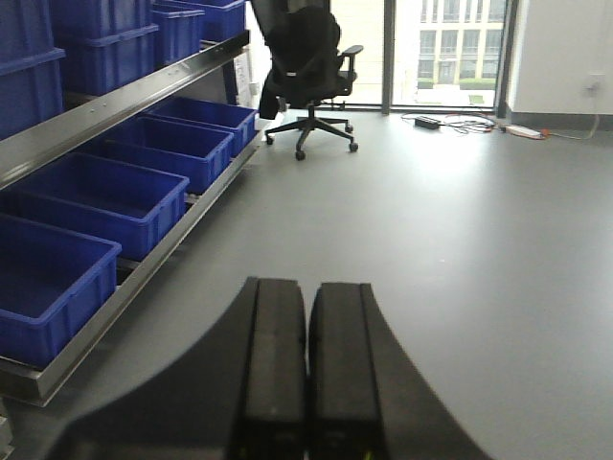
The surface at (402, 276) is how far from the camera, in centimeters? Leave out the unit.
174.2
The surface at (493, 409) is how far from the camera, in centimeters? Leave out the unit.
121.2
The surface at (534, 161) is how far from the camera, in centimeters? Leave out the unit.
261.9
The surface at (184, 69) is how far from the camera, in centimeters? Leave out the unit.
185.5
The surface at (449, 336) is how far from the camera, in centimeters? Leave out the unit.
145.2
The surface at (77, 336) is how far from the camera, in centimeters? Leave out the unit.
127.6
